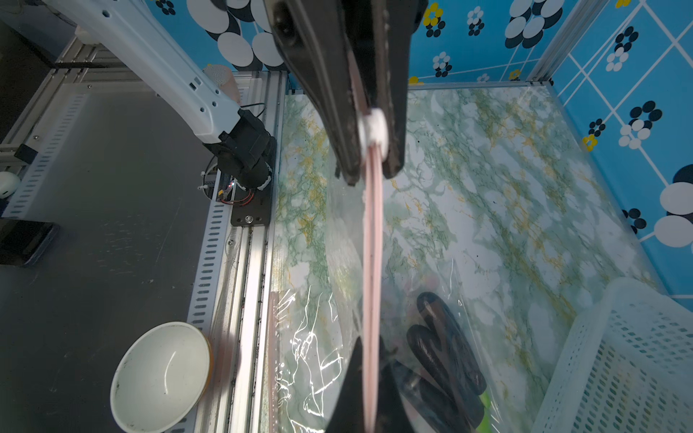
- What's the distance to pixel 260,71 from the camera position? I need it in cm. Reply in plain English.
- I'd say 63.4 cm.
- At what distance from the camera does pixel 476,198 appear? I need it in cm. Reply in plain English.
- Pixel 476,198 sits about 51.5 cm away.
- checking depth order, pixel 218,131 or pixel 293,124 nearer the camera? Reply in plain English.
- That's pixel 218,131.
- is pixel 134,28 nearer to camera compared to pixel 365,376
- nope
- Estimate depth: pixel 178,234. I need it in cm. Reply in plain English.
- Roughly 45.3 cm.
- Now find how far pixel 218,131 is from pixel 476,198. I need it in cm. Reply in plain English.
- Somewhere around 48.9 cm.
